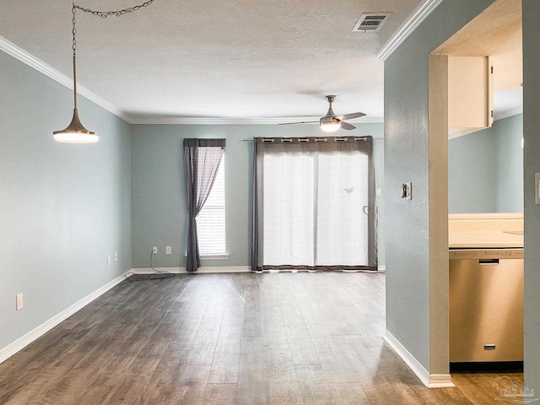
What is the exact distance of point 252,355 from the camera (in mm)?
3633

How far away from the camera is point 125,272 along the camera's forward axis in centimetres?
725

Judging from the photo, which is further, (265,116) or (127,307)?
(265,116)

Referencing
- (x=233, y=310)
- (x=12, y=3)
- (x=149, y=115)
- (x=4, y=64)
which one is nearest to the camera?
(x=12, y=3)

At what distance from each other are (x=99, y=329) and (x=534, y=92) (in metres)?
4.05

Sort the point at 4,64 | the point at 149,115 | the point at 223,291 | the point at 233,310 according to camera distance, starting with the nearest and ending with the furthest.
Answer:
the point at 4,64 → the point at 233,310 → the point at 223,291 → the point at 149,115

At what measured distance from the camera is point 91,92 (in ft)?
18.4

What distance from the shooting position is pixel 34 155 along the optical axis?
4230 mm

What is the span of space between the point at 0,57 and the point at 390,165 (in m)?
3.21

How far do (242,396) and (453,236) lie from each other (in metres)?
1.93

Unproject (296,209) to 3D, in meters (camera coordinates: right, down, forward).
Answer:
(0.43, 0.12, 7.69)

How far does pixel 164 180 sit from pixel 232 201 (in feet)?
3.74

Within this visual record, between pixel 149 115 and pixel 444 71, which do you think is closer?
pixel 444 71

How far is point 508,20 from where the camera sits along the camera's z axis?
2428 millimetres

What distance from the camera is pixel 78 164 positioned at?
5.29m

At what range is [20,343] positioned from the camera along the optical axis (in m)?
3.90

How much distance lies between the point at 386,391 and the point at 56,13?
3.28 metres

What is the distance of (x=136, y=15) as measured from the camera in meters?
3.23

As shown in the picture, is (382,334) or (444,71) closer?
(444,71)

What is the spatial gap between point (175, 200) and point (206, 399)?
16.7 ft

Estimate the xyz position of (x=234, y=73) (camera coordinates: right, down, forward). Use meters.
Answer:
(-0.36, -1.32, 4.84)

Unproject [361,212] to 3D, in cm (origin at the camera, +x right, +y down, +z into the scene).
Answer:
(149, 16, 768)

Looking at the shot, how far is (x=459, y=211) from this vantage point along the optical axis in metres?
7.75
